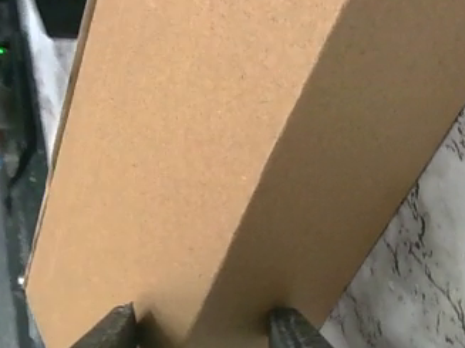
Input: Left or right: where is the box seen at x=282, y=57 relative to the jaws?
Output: right
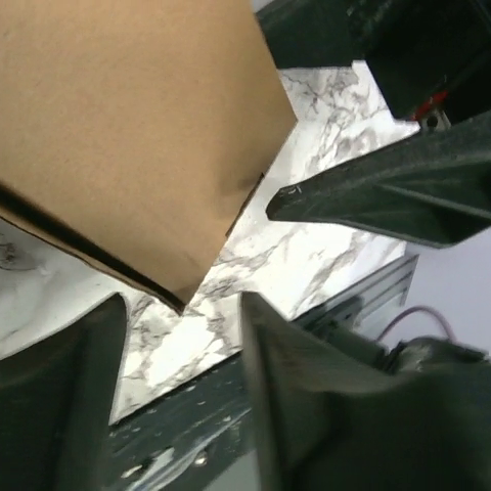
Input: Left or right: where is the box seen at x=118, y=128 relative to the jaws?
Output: left
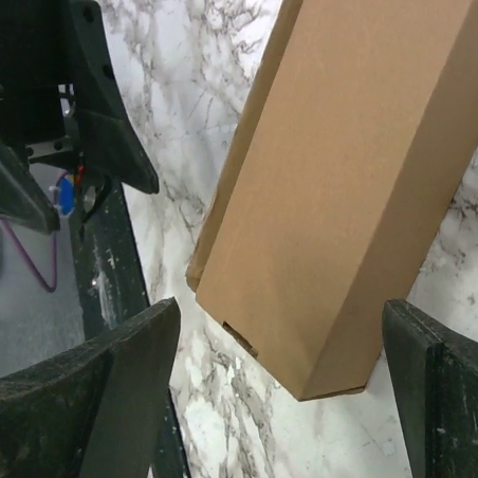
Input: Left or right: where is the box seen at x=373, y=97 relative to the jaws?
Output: right
